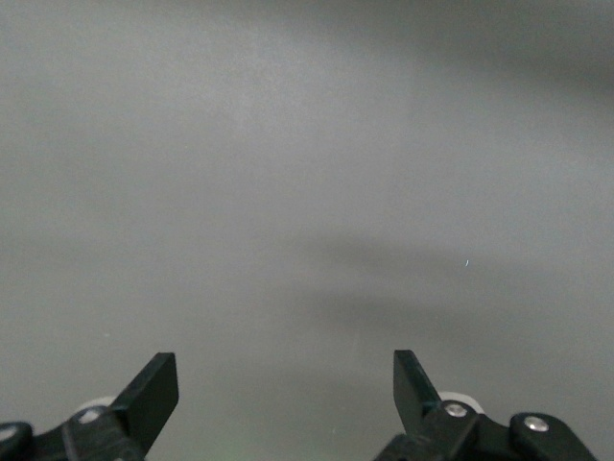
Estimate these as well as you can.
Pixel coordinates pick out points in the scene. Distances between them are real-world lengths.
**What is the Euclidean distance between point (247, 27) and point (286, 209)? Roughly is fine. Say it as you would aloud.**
Twenty-four centimetres.

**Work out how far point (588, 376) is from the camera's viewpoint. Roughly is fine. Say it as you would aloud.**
Fifty-five centimetres.

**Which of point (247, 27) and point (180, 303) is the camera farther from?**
Point (180, 303).

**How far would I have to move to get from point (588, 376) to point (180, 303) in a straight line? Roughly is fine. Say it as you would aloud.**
Sixty-two centimetres.

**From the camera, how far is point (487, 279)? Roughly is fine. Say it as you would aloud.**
Fifty-three centimetres.

